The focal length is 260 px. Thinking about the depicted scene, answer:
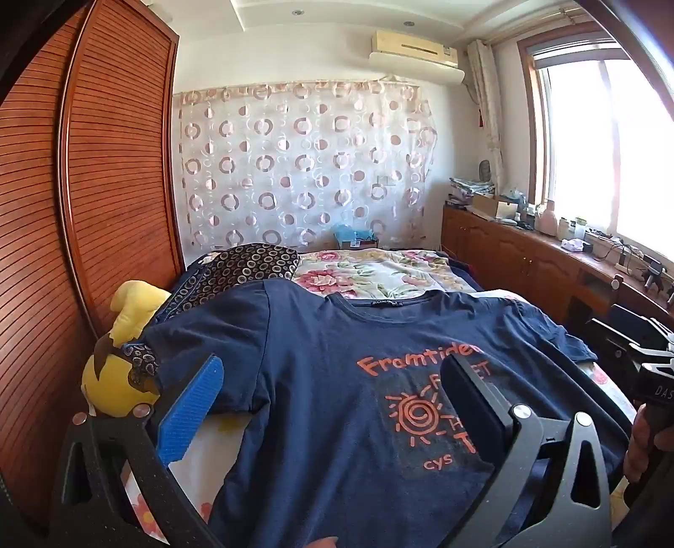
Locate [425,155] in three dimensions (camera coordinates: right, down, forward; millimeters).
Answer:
(812, -1092, 1917)

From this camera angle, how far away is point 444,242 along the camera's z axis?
2.21m

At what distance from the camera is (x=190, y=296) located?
0.37 m

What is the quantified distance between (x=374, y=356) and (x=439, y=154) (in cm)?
220.9

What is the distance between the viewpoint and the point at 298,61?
1.53 m

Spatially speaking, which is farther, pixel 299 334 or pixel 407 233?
pixel 407 233

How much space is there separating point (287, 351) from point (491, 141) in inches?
89.66

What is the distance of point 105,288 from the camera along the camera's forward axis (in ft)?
2.00

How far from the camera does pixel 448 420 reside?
232 mm

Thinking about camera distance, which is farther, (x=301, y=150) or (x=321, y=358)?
(x=301, y=150)

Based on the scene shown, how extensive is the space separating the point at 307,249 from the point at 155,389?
195.6 cm

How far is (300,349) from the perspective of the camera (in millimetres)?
343

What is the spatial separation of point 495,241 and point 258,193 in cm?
181.4

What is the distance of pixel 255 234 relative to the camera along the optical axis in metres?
2.06

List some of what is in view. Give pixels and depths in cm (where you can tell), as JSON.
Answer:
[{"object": "wooden wardrobe", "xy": [105, 190]}, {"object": "yellow plush toy", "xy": [122, 371], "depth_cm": 36.7}, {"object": "floral bedspread", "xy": [379, 270], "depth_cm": 129.5}, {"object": "navy T-shirt", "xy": [320, 371], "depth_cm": 31.7}, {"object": "dark patterned cloth", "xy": [240, 270], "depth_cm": 40.5}, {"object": "cluttered wooden cabinet", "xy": [527, 249], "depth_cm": 121.6}]

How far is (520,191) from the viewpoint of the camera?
1541mm

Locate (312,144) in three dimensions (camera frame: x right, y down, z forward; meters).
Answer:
(-0.137, -1.087, 1.830)

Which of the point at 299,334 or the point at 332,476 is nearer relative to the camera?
the point at 332,476
